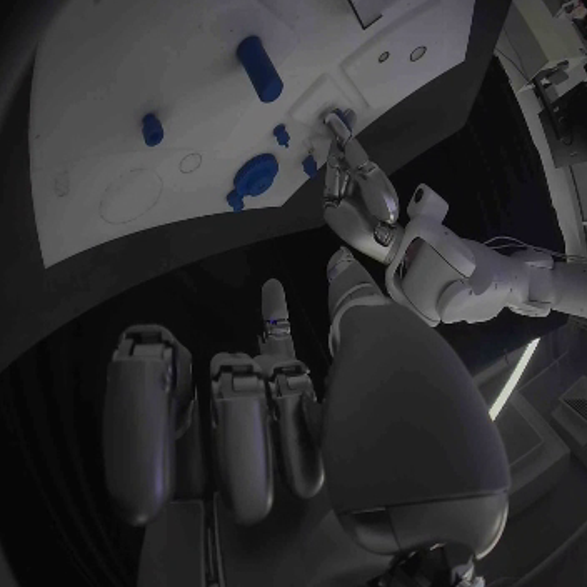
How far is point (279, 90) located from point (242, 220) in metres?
0.31

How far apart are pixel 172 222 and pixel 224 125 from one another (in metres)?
0.14

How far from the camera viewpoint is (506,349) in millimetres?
1003

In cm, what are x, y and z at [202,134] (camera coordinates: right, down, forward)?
(-7.9, -10.8, 16.9)

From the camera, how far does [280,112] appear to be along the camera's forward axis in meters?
0.21

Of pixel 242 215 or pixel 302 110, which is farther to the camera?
pixel 242 215

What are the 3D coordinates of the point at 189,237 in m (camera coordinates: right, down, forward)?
(-0.164, -0.073, 0.336)

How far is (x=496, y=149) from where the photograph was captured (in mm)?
867

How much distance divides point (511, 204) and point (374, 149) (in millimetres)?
1160

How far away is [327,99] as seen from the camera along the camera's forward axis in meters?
0.21

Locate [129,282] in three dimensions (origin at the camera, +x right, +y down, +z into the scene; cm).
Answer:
(-25.9, -2.2, 30.7)

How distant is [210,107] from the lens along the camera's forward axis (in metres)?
0.15

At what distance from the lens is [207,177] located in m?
0.24

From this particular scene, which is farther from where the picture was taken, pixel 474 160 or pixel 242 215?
pixel 474 160

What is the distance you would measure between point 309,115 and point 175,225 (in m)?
0.20

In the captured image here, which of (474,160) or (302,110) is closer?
(302,110)

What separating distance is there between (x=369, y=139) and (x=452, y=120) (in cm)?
29.6

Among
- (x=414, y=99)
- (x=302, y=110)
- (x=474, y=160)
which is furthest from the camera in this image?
(x=474, y=160)

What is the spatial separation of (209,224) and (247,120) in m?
0.18

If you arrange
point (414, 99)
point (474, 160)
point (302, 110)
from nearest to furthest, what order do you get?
point (302, 110) < point (414, 99) < point (474, 160)

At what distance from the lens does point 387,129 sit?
36.3 centimetres

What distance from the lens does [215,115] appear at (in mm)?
158

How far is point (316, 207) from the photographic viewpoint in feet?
2.02
